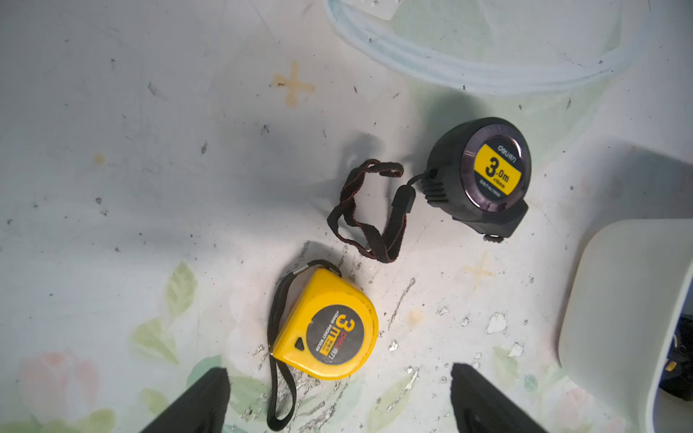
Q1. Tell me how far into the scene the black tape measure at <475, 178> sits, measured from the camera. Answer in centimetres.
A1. approximately 13.9 centimetres

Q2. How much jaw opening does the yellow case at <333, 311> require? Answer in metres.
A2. approximately 0.054 metres

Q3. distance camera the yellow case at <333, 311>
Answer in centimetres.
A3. approximately 14.1 centimetres

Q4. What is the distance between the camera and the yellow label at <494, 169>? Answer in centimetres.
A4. approximately 14.1 centimetres

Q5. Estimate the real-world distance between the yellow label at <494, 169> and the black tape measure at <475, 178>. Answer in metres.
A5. approximately 0.014 metres

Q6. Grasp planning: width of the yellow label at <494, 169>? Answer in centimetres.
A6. approximately 1.6 centimetres

